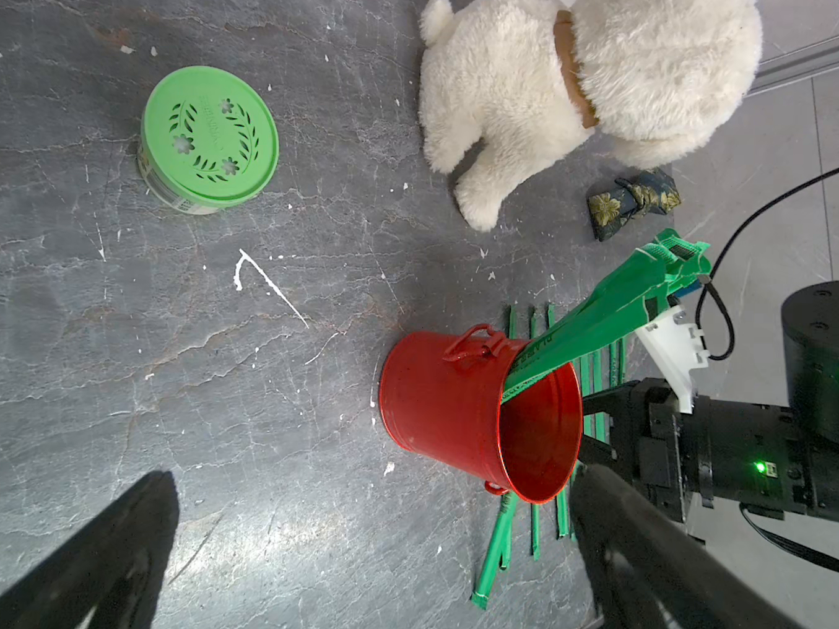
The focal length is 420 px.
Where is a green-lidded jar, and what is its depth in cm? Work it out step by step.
Pixel: (211, 131)
Edge pixels: (141, 136), (278, 145)
Size in pixels = √((278 - 141)² + (145 - 136)²) = 137 px
Real size ≈ 6.8 cm
Distance = focal length · real size / size in pixels = 420 · 6.8 / 137 = 20.8 cm
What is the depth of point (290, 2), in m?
0.305
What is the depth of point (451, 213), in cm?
38.8
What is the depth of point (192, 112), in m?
0.209
